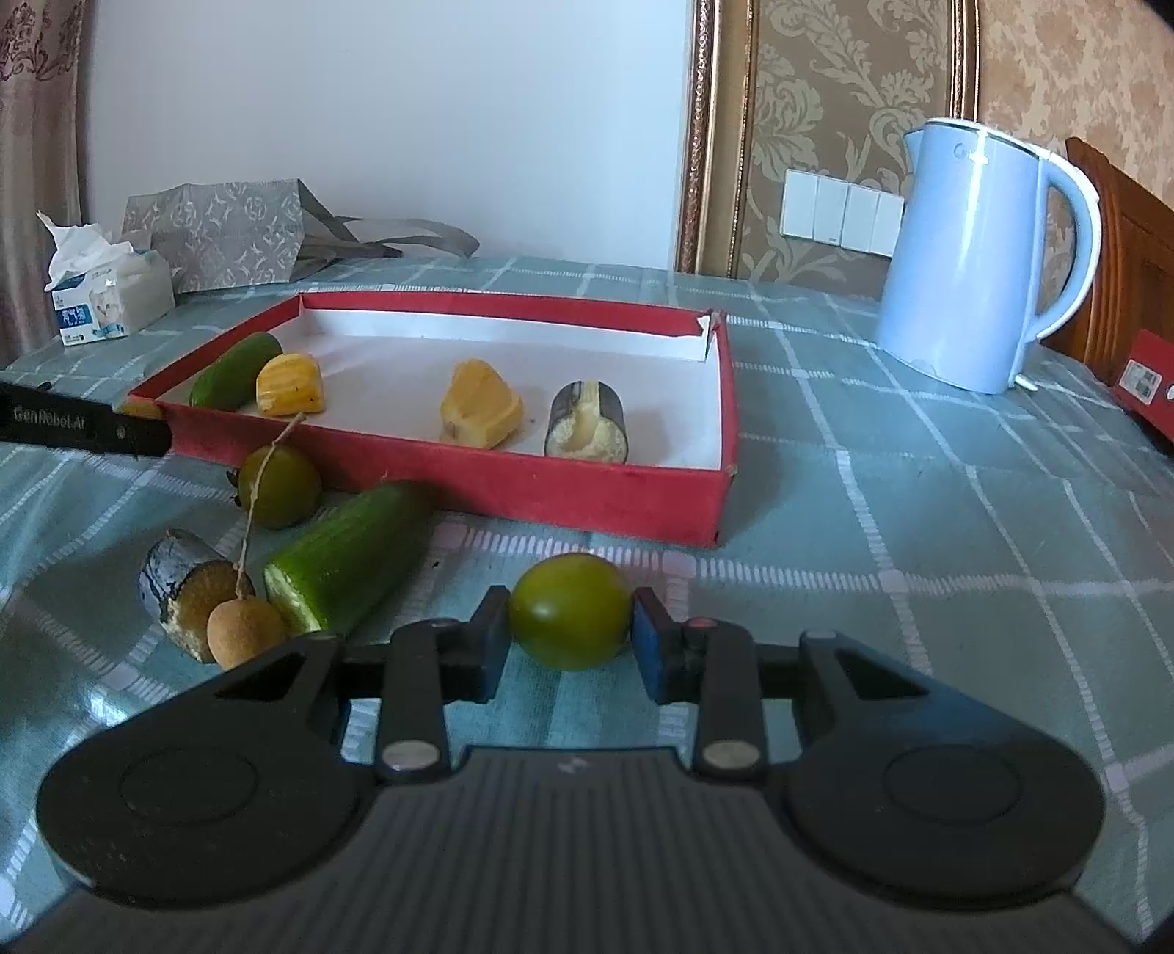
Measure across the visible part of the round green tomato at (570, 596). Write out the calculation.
Real size ≈ 3.0 cm
Opposite edges: (570, 552), (570, 671)
Size in the image = 671 − 552 = 119 px
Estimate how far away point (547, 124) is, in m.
0.667
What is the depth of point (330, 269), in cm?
56.3
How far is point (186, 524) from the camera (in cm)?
20.0
